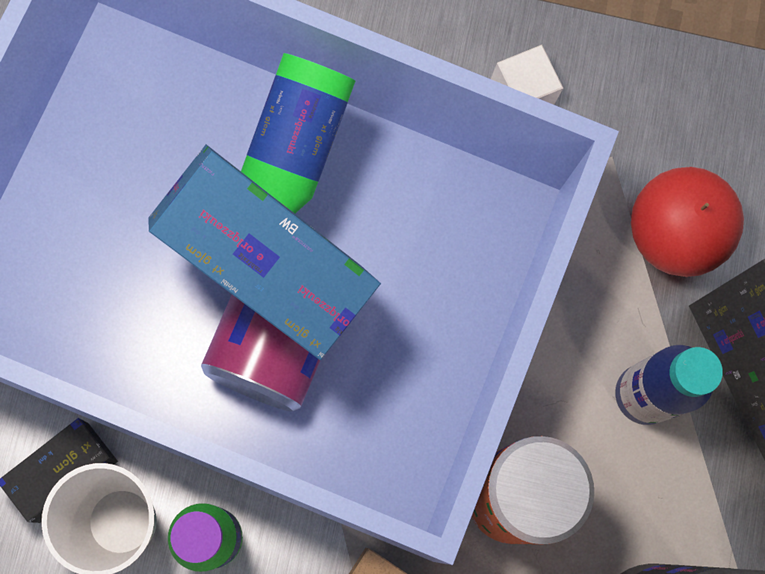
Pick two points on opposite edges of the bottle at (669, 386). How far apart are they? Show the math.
True size: about 4.3 cm
Endpoints: (658, 351), (679, 414)
Apparent size = sqrt((679 - 658)^2 + (414 - 351)^2) = 66 px
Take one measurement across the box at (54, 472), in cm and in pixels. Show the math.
True size: about 6.9 cm
Endpoints: (14, 504), (99, 438)
Apparent size = sqrt((99 - 14)^2 + (504 - 438)^2) = 108 px
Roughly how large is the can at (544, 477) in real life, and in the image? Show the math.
True size: about 6.8 cm
Endpoints: (519, 543), (559, 440)
Apparent size = sqrt((559 - 519)^2 + (543 - 440)^2) = 110 px
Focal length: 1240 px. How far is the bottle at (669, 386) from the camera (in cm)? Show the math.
Depth = focal length * true size / apparent size = 1240 * 4.3 / 66 = 80.8 cm
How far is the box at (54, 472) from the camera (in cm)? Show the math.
Depth = focal length * true size / apparent size = 1240 * 6.9 / 108 = 79.2 cm
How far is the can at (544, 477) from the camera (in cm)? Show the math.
Depth = focal length * true size / apparent size = 1240 * 6.8 / 110 = 76.7 cm
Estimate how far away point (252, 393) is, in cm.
84.2
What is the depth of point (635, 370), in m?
0.856
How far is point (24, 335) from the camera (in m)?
0.882
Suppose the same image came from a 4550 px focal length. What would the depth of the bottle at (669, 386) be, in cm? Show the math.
Depth = focal length * true size / apparent size = 4550 * 4.3 / 66 = 296.4 cm
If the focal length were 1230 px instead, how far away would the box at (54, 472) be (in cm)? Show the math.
Depth = focal length * true size / apparent size = 1230 * 6.9 / 108 = 78.6 cm
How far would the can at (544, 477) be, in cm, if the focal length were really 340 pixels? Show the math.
Depth = focal length * true size / apparent size = 340 * 6.8 / 110 = 21.0 cm
